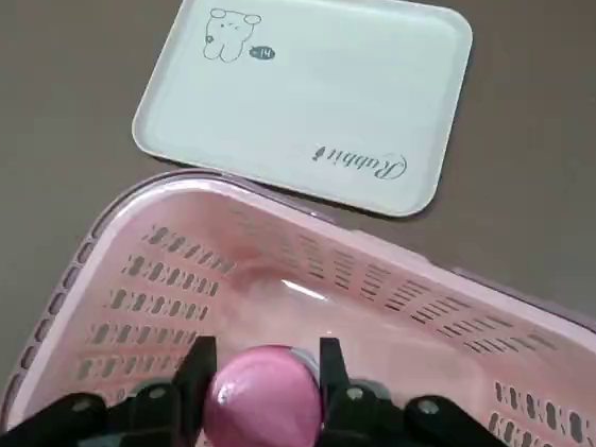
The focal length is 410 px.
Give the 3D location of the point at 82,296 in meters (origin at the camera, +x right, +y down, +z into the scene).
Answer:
(-0.114, 0.039, 0.215)

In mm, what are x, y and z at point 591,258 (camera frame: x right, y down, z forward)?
(247, 30, 349)

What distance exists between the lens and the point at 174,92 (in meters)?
0.436

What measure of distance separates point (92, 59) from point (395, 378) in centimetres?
45.9

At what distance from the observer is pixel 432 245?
1.201ft

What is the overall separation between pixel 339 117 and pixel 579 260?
0.246 m

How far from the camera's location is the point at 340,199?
385 mm

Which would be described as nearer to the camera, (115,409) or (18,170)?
(115,409)

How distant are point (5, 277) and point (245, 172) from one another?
266 mm

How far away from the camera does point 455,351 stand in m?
0.338

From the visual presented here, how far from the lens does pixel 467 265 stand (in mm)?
358

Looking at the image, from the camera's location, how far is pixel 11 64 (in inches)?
18.60

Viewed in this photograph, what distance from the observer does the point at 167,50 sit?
17.73 inches

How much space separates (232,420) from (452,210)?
0.990ft

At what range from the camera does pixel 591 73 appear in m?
0.388

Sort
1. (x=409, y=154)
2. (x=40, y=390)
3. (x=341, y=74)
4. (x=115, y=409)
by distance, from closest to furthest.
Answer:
1. (x=115, y=409)
2. (x=40, y=390)
3. (x=409, y=154)
4. (x=341, y=74)

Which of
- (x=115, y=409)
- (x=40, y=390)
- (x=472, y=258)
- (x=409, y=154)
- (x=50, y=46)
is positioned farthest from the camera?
(x=50, y=46)

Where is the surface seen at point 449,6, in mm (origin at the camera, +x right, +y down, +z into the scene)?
(156, -222, 422)

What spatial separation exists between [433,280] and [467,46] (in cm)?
30.8

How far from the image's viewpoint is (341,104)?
40.9 cm

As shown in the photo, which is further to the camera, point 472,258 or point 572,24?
point 572,24

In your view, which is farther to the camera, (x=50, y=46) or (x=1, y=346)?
(x=50, y=46)

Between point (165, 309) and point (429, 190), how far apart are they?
248mm
